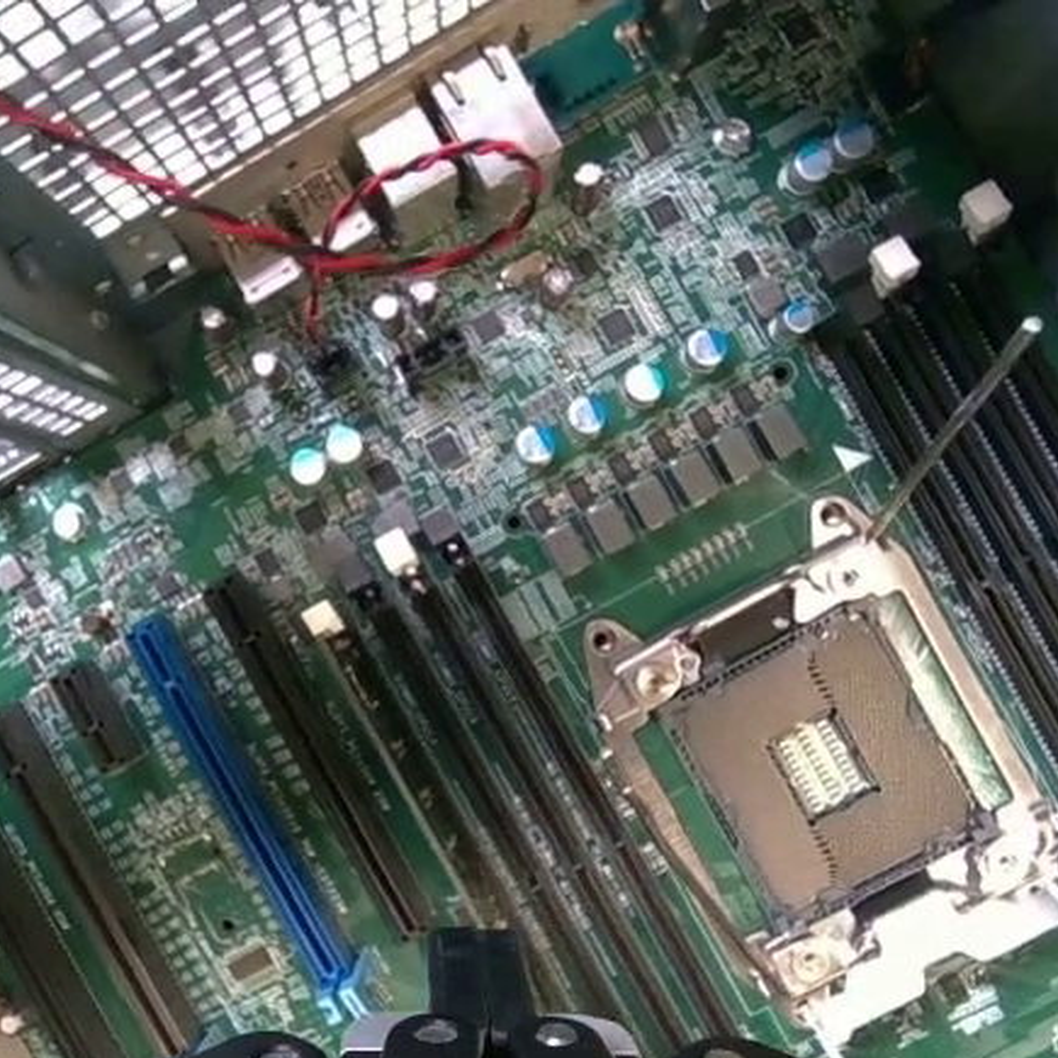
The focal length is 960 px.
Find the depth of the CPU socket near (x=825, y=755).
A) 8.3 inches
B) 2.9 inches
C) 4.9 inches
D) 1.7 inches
A

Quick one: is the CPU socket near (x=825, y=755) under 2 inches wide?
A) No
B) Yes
A

